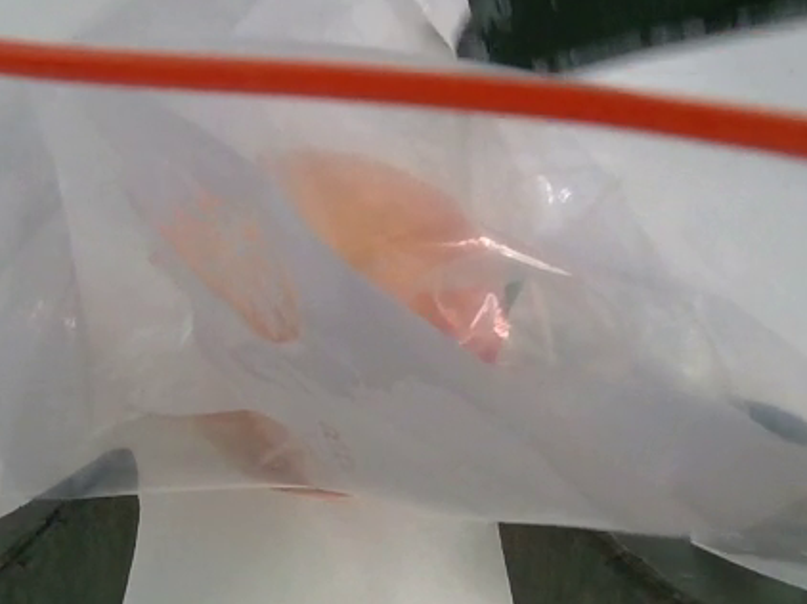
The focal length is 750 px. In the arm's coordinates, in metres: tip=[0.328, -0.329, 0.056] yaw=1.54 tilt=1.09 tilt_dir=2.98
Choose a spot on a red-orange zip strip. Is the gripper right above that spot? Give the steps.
Red-orange zip strip: pixel (283, 77)
Where the gripper would land: (278, 485)
Offset right in the picture ~ 0.001 m
Offset up in the picture ~ 0.115 m
Picture right, in the arm's axes = (cos(yaw), sin(yaw)) = (cos(1.54), sin(1.54)) = (0.031, 1.000)
Picture up, in the arm's axes = (-sin(yaw), cos(yaw)) = (-1.000, 0.031)
Move = offset right * picture right + offset up * picture up = 0.001 * (0.031, 1.000) + 0.115 * (-1.000, 0.031) = (-0.115, 0.005) m
Target = tip + move = (0.328, -0.329) + (-0.115, 0.005) = (0.213, -0.324) m
Length of the move = sqrt((-0.115)**2 + 0.005**2) = 0.115 m
Lined up (within 0.02 m)? 0.115 >= 0.02, so no
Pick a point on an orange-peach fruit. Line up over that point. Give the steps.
Orange-peach fruit: pixel (389, 236)
Where the gripper would land: (278, 485)
Offset right in the picture ~ 0.033 m
Offset up in the picture ~ 0.071 m
Picture right, in the arm's axes = (cos(yaw), sin(yaw)) = (cos(1.54), sin(1.54)) = (0.031, 1.000)
Picture up, in the arm's axes = (-sin(yaw), cos(yaw)) = (-1.000, 0.031)
Move = offset right * picture right + offset up * picture up = 0.033 * (0.031, 1.000) + 0.071 * (-1.000, 0.031) = (-0.070, 0.035) m
Target = tip + move = (0.328, -0.329) + (-0.070, 0.035) = (0.258, -0.294) m
Length of the move = sqrt((-0.070)**2 + 0.035**2) = 0.078 m
Lined up to begin with (within 0.02 m)? 0.078 >= 0.02, so no
